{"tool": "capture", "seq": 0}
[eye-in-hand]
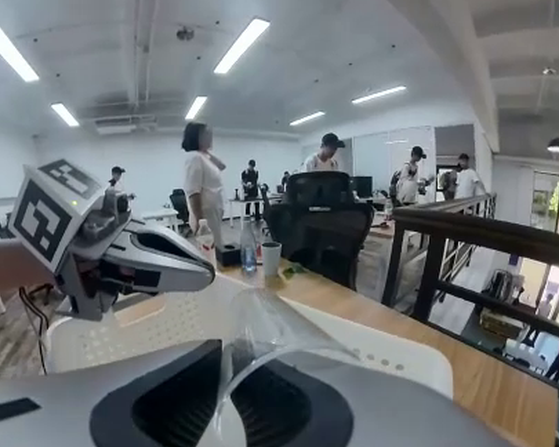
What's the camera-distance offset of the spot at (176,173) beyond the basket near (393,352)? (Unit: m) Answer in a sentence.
The spot at (176,173) sits deeper in the scene than the basket near (393,352), by 4.53 metres.

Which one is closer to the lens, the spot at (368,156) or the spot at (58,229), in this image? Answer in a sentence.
Looking at the spot at (368,156) and the spot at (58,229), the camera sits closer to the spot at (58,229).

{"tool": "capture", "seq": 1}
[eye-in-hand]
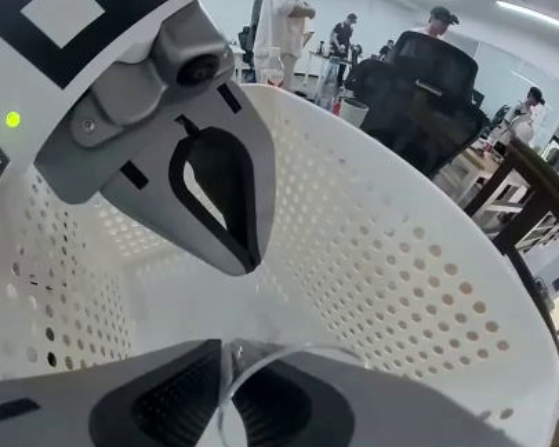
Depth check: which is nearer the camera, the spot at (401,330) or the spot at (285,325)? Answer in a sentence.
Between the spot at (401,330) and the spot at (285,325), the one that comes first in depth is the spot at (401,330).

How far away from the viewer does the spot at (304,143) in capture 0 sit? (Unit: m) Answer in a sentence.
The distance between the lens and the spot at (304,143) in capture 0 is 5.92 metres.

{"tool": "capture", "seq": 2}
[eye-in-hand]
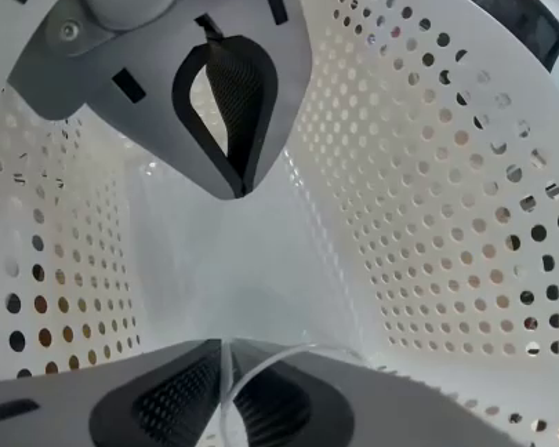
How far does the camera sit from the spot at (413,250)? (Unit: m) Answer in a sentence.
The distance between the lens and the spot at (413,250) is 0.15 metres.

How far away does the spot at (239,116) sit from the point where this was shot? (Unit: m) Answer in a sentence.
The camera is separated from the spot at (239,116) by 0.11 metres.

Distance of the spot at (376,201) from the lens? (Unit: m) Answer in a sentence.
From the lens, the spot at (376,201) is about 0.18 metres away.

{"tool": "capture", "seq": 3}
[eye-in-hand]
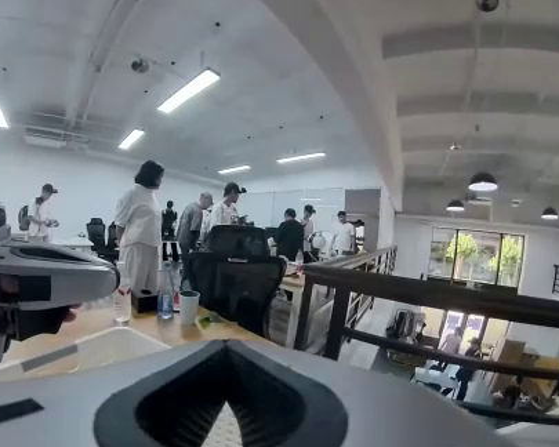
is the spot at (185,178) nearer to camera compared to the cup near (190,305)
no

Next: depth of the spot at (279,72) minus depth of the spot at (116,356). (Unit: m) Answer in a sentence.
Depth-wise, the spot at (279,72) exceeds the spot at (116,356) by 2.65 metres.

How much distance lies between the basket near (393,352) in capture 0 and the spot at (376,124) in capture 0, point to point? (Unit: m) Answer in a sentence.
Taking depth into account, the basket near (393,352) in capture 0 and the spot at (376,124) in capture 0 are 5.43 metres apart.

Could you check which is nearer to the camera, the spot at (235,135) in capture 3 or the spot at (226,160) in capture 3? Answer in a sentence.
Between the spot at (235,135) in capture 3 and the spot at (226,160) in capture 3, the one that comes first in depth is the spot at (235,135) in capture 3.

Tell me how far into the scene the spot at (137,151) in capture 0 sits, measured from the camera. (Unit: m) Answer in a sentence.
Looking through the camera, the spot at (137,151) in capture 0 is about 4.09 metres away.

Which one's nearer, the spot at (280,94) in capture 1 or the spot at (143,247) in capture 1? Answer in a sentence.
In the comparison between the spot at (280,94) in capture 1 and the spot at (143,247) in capture 1, the closer to the camera is the spot at (280,94) in capture 1.

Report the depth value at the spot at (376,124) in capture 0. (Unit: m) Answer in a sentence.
From where the picture was taken, the spot at (376,124) in capture 0 is about 4.58 metres away.

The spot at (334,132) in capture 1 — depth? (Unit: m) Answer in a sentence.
The spot at (334,132) in capture 1 appears at a camera distance of 0.17 metres.

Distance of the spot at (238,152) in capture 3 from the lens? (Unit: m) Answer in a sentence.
The z-distance from the camera to the spot at (238,152) in capture 3 is 5.84 metres.

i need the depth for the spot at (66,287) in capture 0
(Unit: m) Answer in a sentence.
Seen from the camera, the spot at (66,287) in capture 0 lies at a depth of 0.11 metres.

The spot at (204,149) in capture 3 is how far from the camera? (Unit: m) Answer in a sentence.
The depth of the spot at (204,149) in capture 3 is 5.70 metres.

